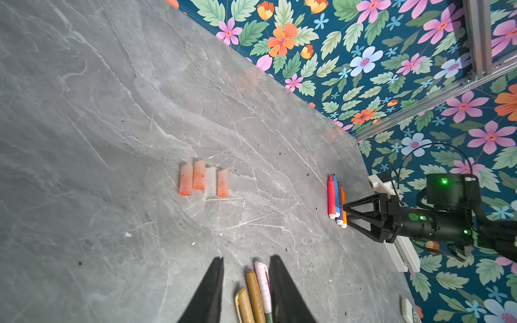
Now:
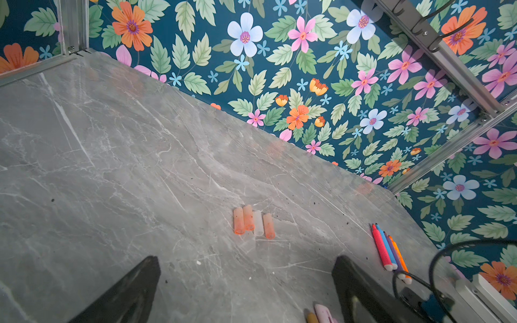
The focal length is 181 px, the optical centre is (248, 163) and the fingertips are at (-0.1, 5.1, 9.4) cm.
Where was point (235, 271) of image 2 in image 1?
[176, 238]
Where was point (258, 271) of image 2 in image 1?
[203, 235]
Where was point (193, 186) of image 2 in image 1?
[124, 134]
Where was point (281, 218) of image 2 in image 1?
[240, 173]
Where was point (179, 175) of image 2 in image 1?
[101, 116]
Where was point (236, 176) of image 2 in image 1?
[190, 119]
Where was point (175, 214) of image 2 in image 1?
[95, 175]
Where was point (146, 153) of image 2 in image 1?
[38, 74]
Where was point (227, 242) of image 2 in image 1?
[169, 206]
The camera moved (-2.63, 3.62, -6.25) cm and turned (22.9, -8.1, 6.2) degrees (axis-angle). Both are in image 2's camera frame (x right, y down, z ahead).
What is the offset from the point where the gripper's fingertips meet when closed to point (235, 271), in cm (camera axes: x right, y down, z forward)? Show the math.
Same point in image 1: (176, 238)
Lens distortion: small
Corrected for the turn = (176, 238) rotated by (-22.9, 8.1, -6.2) degrees = (202, 348)
Parallax in y = 348 - 271 = 77 px
Pixels from centre = 348 - 163 = 185 px
Depth = (focal length × move down - pixels from centre × move ahead) / parallax = (181 × 3.62 - 185 × (-6.25)) / 77 = (655.22 - (-1156.25)) / 77 = 1811.47 / 77 = 23.5 cm
Right of the camera ≈ -1.7 cm
Down from the camera ≈ 13.1 cm
Offset = (right, down, depth) - fingertips = (-1.7, 13.1, 23.5) - (-0.1, 5.1, 9.4) = (-1.6, 8.0, 14.1) cm
Between the fingers? no
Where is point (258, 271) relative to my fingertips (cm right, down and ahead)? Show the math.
Same point in image 1: (203, 235)
Lens distortion: small
Corrected for the turn = (203, 235) rotated by (-22.9, 8.1, -6.2) degrees = (235, 342)
Parallax in y = 342 - 271 = 71 px
Pixels from centre = 342 - 163 = 179 px
Depth = (focal length × move down - pixels from centre × move ahead) / parallax = (181 × 3.62 - 179 × (-6.25)) / 71 = (655.22 - (-1118.75)) / 71 = 1773.97 / 71 = 25.0 cm
Right of the camera ≈ 1.4 cm
Down from the camera ≈ 13.9 cm
Offset = (right, down, depth) - fingertips = (1.4, 13.9, 25.0) - (-0.1, 5.1, 9.4) = (1.5, 8.8, 15.6) cm
Between the fingers? no
